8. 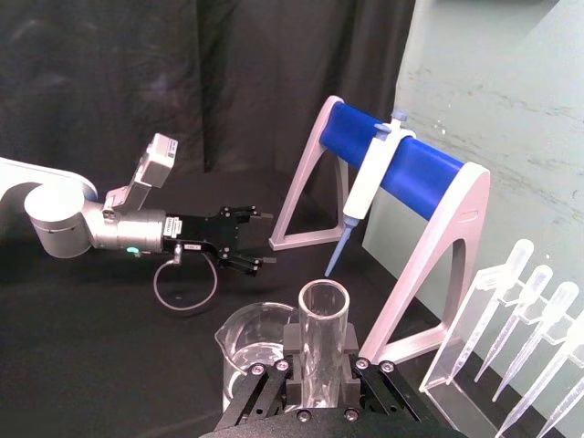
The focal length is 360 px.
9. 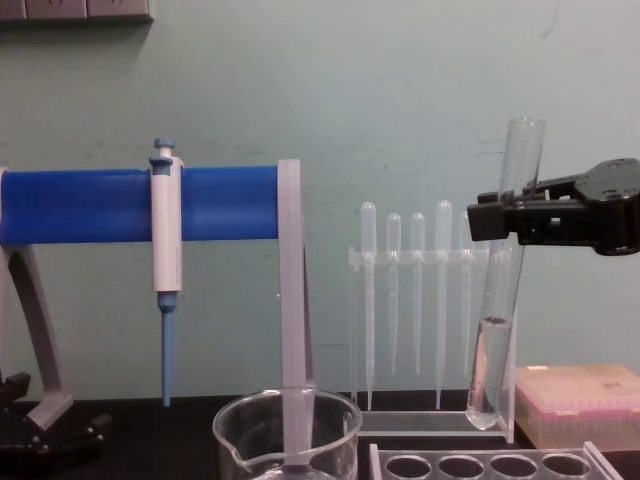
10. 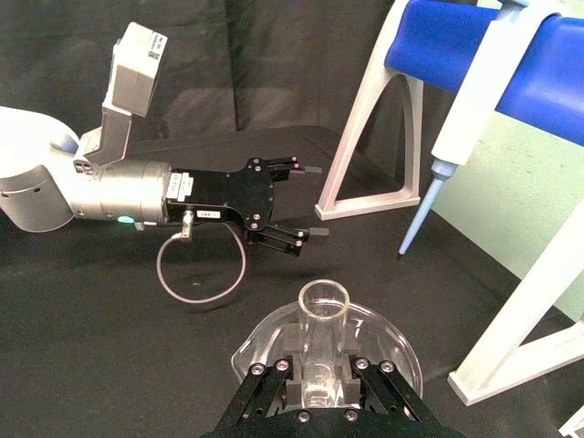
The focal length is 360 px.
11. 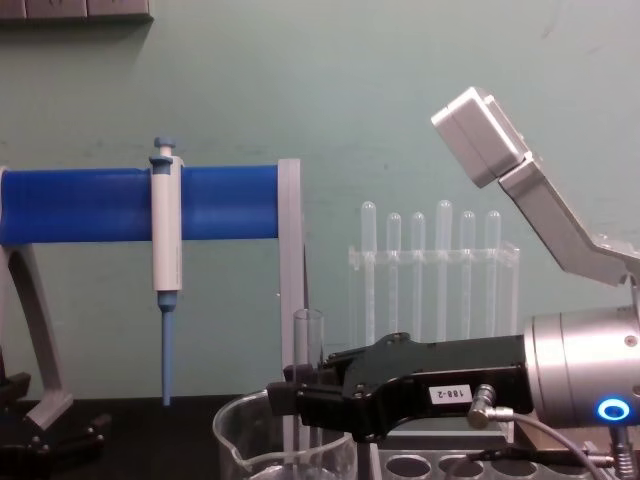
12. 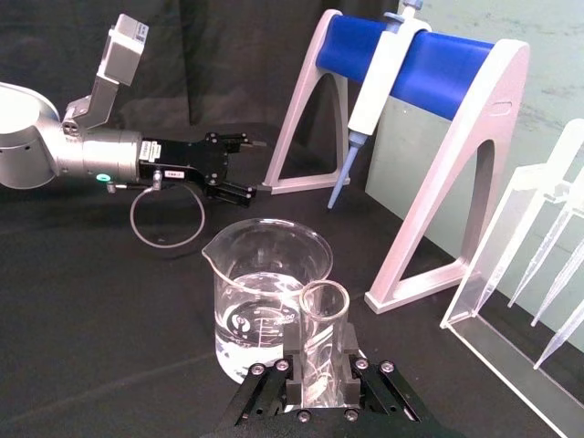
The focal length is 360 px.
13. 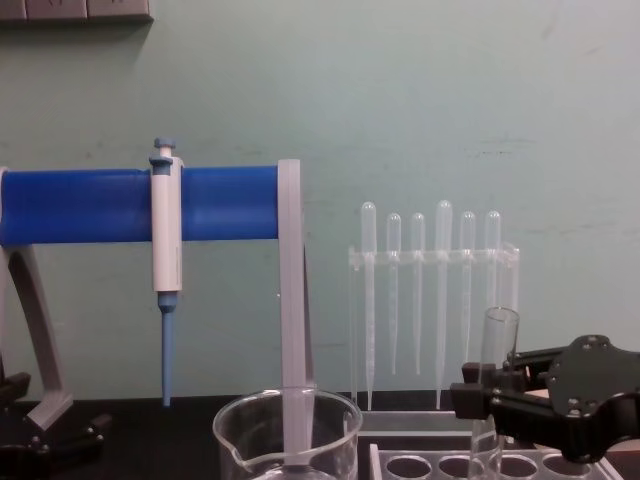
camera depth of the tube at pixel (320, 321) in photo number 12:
13.1 centimetres
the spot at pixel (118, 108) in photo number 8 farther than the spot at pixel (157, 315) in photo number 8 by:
25.2 centimetres
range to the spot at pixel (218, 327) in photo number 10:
34.7 centimetres
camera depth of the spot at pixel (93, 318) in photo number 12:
34.7 centimetres
